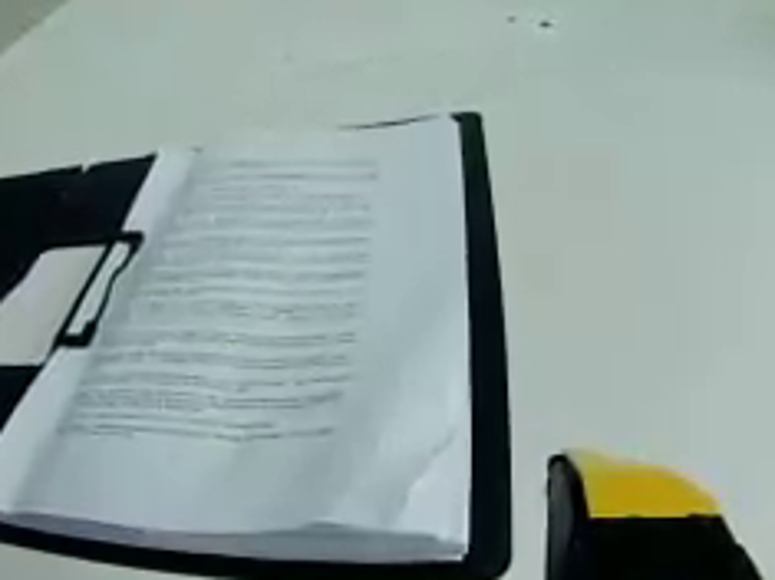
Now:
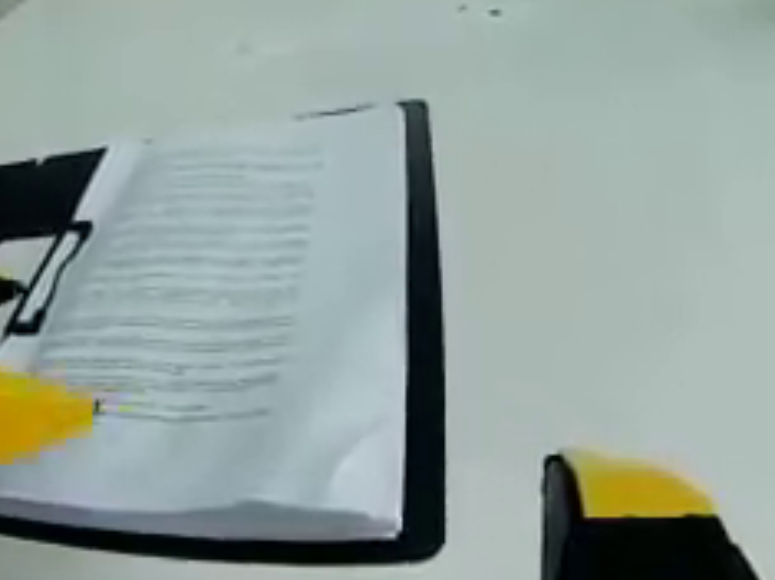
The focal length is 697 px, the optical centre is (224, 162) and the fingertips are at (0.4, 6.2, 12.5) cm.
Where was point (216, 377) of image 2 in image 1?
[278, 394]
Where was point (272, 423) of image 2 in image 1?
[337, 442]
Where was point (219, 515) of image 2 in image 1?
[285, 537]
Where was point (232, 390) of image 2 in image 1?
[295, 407]
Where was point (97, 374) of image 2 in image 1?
[154, 389]
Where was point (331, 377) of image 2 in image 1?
[397, 395]
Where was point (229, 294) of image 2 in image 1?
[288, 309]
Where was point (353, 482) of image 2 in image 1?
[424, 503]
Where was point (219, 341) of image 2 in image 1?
[280, 357]
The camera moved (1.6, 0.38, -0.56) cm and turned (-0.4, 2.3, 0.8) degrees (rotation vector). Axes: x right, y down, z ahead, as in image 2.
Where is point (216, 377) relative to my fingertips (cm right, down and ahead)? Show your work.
In image 1: (278, 394)
Lens distortion: too large to triangulate
Depth by eye ≈ 29.5 cm
Right of the camera ≈ -0.4 cm
Down from the camera ≈ 9.4 cm
From the fingertips = (right, down, depth) - fingertips = (-0.4, 9.4, 29.5) - (0.4, 6.2, 12.5) = (-0.8, 3.2, 17.0) cm
Between the fingers? no
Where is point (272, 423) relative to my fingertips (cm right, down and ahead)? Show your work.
In image 1: (337, 442)
Lens distortion: too large to triangulate
Depth by eye ≈ 26.1 cm
Right of the camera ≈ 1.9 cm
Down from the camera ≈ 10.3 cm
From the fingertips = (right, down, depth) - fingertips = (1.9, 10.3, 26.1) - (0.4, 6.2, 12.5) = (1.5, 4.1, 13.6) cm
Between the fingers? no
